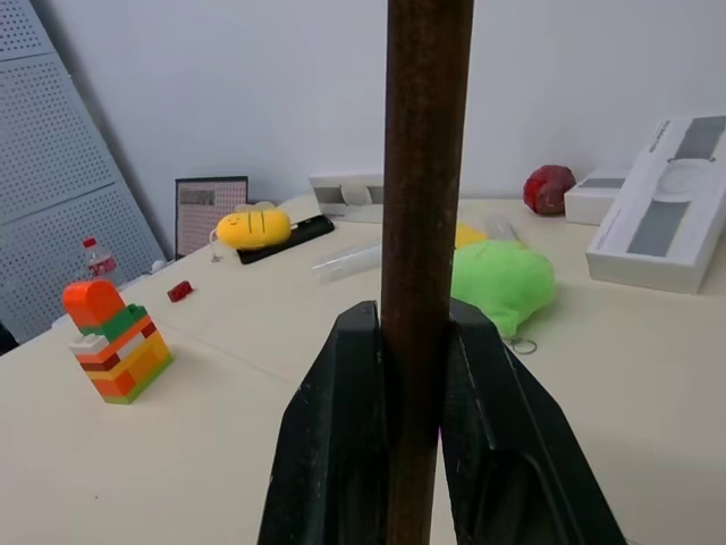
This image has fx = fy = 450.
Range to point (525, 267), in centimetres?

Depth: 34.0 centimetres.

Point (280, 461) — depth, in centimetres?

Somewhere near 6.2 centimetres.

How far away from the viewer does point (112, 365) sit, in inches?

Point (112, 365) sits about 15.4 inches away.

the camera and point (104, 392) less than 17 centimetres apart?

no

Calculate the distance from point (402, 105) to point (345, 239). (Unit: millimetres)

Straight line: 566 millimetres.

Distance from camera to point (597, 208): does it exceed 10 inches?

yes

